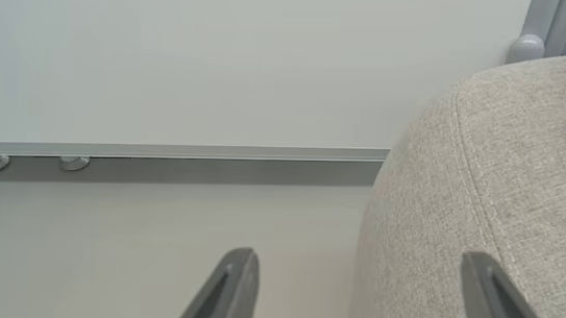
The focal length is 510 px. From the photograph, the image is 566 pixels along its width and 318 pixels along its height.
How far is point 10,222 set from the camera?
2.198ft

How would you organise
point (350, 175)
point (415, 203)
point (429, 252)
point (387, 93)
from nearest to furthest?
1. point (429, 252)
2. point (415, 203)
3. point (387, 93)
4. point (350, 175)

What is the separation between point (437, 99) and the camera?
311 millimetres

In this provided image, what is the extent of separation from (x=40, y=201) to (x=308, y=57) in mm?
399

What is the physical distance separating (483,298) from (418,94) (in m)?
0.542

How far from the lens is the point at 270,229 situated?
64.4 cm

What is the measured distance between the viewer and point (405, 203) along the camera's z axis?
0.266m

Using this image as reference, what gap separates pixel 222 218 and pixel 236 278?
1.885ft

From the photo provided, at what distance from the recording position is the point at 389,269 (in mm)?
259

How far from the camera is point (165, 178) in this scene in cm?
72.6

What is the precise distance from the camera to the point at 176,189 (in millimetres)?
708

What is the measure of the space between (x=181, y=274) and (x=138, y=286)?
49 millimetres

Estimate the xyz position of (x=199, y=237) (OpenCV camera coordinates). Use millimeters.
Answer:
(-102, 98, 639)

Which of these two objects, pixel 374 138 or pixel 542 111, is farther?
pixel 374 138

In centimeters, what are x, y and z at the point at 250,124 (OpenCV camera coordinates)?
(-3.8, -4.1, 64.0)

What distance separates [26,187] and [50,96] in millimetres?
165

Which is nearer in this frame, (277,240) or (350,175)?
(277,240)

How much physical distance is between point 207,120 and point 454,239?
45.9 centimetres

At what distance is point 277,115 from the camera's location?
24.84 inches

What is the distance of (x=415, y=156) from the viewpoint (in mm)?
284

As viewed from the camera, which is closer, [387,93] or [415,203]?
[415,203]

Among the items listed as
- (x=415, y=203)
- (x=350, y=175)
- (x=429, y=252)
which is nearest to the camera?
(x=429, y=252)

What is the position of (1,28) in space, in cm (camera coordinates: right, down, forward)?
(-28.9, -13.3, 57.5)
